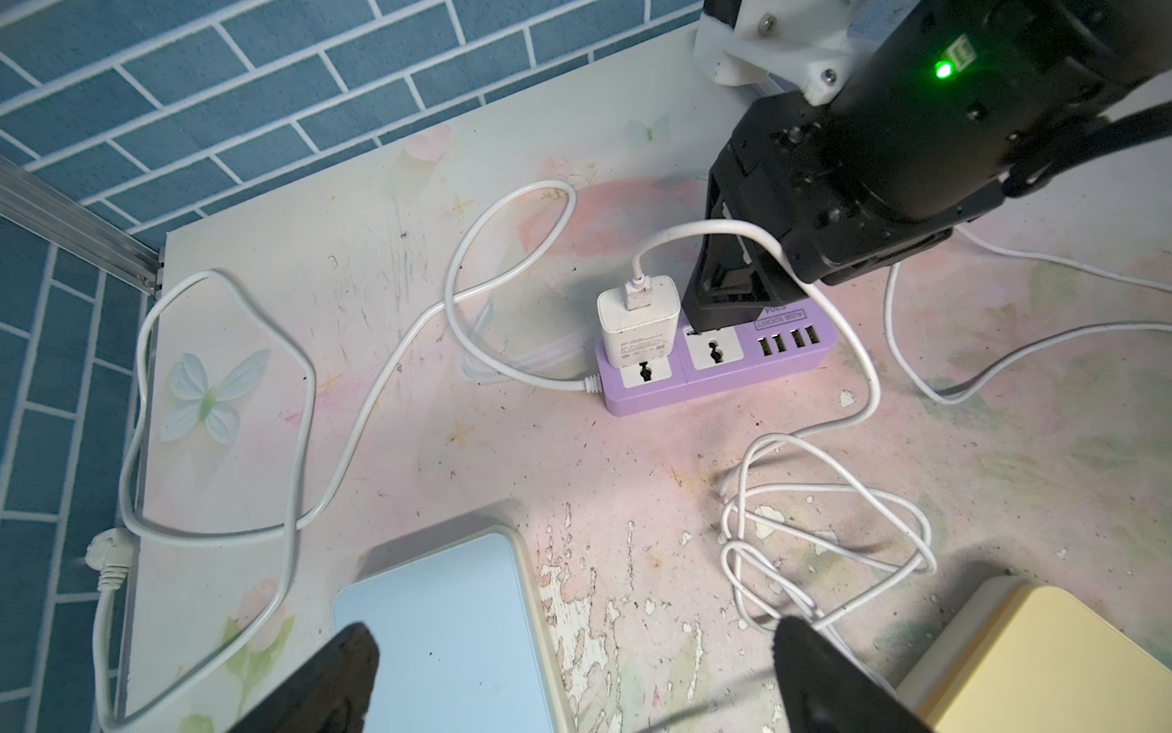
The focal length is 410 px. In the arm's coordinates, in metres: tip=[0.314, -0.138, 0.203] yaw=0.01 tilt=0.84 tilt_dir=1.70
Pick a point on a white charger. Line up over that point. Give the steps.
White charger: pixel (635, 336)
Going straight down, the gripper lands at: (611, 582)
Gap right in the picture ≈ 0.021 m
Gap up in the picture ≈ 0.124 m
Picture right, in the arm's axes = (cos(yaw), sin(yaw)) = (cos(0.01), sin(0.01)) = (1.000, 0.010)
Picture up, in the arm's axes = (-sin(yaw), cos(yaw)) = (-0.010, 1.000)
Move = gap right * picture right + gap up * picture up = 0.021 * (1.000, 0.010) + 0.124 * (-0.010, 1.000) = (0.020, 0.124) m
Goal = tip + move = (0.314, -0.138) + (0.020, 0.124) = (0.334, -0.014) m
Length of the move = sqrt(0.020^2 + 0.124^2) = 0.126 m
Lined up before moving (within 0.02 m)? 0.126 >= 0.02, so no
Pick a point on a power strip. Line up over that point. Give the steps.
Power strip: pixel (716, 380)
Going straight down, the gripper lands at: (611, 582)
Gap right in the picture ≈ 0.076 m
Gap up in the picture ≈ 0.117 m
Picture right, in the arm's axes = (cos(yaw), sin(yaw)) = (cos(0.01), sin(0.01)) = (1.000, 0.010)
Picture up, in the arm's axes = (-sin(yaw), cos(yaw)) = (-0.010, 1.000)
Move = gap right * picture right + gap up * picture up = 0.076 * (1.000, 0.010) + 0.117 * (-0.010, 1.000) = (0.075, 0.118) m
Goal = tip + move = (0.314, -0.138) + (0.075, 0.118) = (0.389, -0.020) m
Length of the move = sqrt(0.075^2 + 0.118^2) = 0.140 m
Lined up before moving (within 0.02 m)? 0.140 >= 0.02, so no
